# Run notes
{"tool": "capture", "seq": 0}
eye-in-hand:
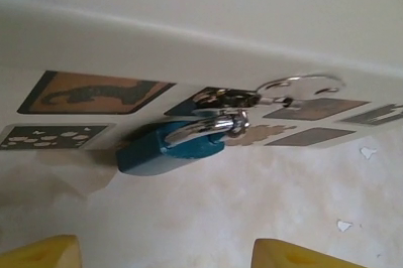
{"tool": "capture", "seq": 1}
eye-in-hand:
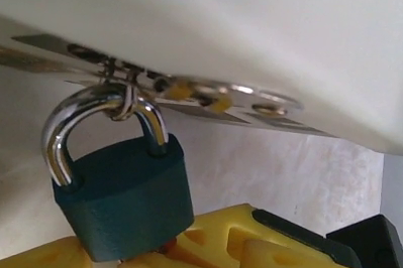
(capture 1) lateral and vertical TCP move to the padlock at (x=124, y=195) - left: 7 mm, up: 28 mm
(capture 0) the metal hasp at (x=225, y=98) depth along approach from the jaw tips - 19 mm
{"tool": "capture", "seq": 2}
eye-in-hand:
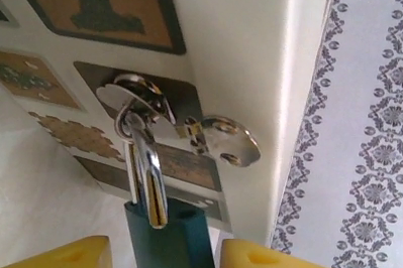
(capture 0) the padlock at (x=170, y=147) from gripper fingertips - 29 mm
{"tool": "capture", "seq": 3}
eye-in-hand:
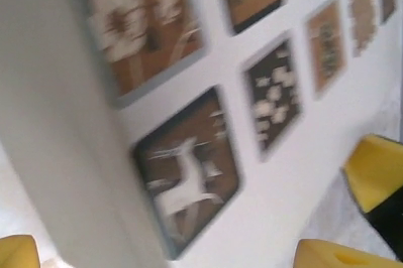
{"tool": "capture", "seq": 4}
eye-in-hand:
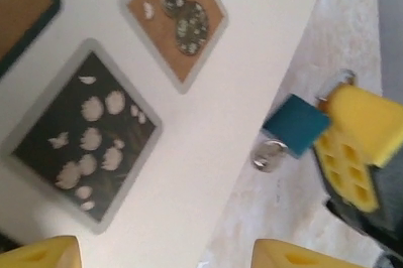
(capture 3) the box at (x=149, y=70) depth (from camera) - 100 mm
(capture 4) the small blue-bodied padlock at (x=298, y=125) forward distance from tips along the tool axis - 103 mm
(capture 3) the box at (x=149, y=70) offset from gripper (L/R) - left: 4 mm
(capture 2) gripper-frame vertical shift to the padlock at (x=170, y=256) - up: 5 mm
